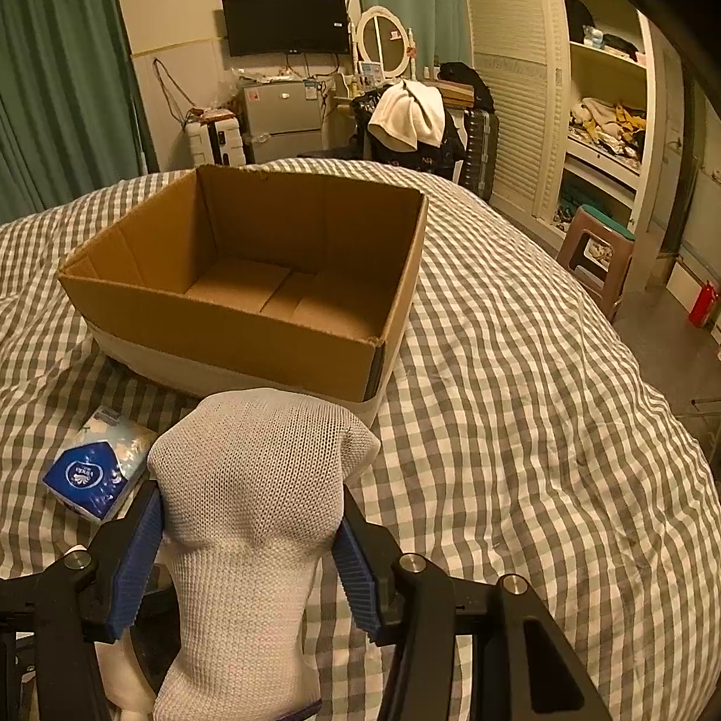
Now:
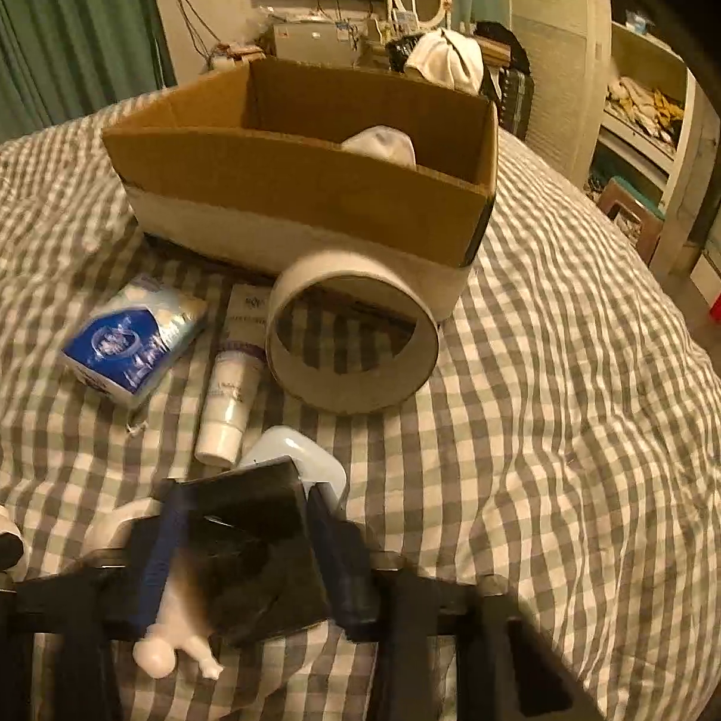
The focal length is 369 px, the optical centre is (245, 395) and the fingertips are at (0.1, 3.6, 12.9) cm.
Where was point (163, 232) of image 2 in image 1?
[119, 359]
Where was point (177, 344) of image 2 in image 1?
[133, 474]
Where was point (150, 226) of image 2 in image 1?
[109, 352]
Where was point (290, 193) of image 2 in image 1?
[215, 345]
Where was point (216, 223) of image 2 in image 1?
[159, 362]
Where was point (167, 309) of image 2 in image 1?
[124, 443]
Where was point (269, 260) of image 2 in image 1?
[207, 392]
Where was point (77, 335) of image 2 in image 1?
[54, 461]
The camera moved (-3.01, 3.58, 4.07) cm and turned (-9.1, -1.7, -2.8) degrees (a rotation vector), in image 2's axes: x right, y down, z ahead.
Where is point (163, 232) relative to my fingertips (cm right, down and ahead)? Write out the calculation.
In image 1: (119, 359)
Lens distortion: too large to triangulate
Depth ~ 22.6 cm
Right of the camera ~ -5.6 cm
Down from the camera ~ -11.0 cm
Offset = (right, down, depth) - fingertips = (-5.6, -11.0, 22.6) - (0.1, 3.6, 12.9) = (-5.7, -14.6, 9.7) cm
Between the fingers? no
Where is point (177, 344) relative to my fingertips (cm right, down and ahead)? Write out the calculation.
In image 1: (133, 474)
Lens distortion: small
With the camera's turn undone = (133, 474) rotated by (9.1, 1.7, 2.8) degrees = (145, 409)
Shift in y = 409 - 344 = 65 px
Pixels from centre = 409 - 395 = 14 px
Depth = (focal length * move down - pixels from centre * move ahead) / shift = (369 * 3.58 - 14 * 4.07) / 65 = (1321.02 - 56.98) / 65 = 1264.04 / 65 = 19.4 cm
Right of the camera = (x - centre x) * depth / focal length = (177 - 245) * 19.4 / 369 = -3.6 cm
Down from the camera = (y - centre y) * depth / focal length = (344 - 395) * 19.4 / 369 = -2.7 cm
Offset = (right, down, depth) - fingertips = (-3.6, -2.7, 19.4) - (0.1, 3.6, 12.9) = (-3.7, -6.3, 6.5) cm
Between the fingers? no
